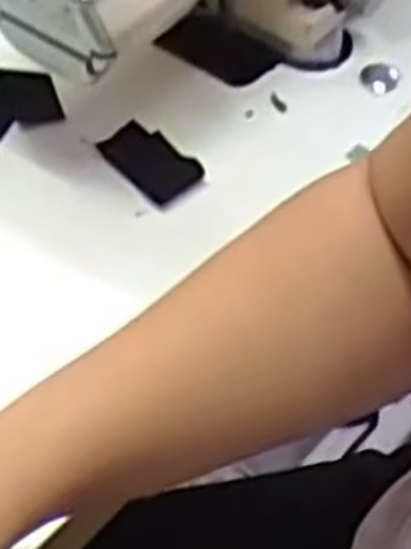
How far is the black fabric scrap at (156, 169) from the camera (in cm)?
59.1
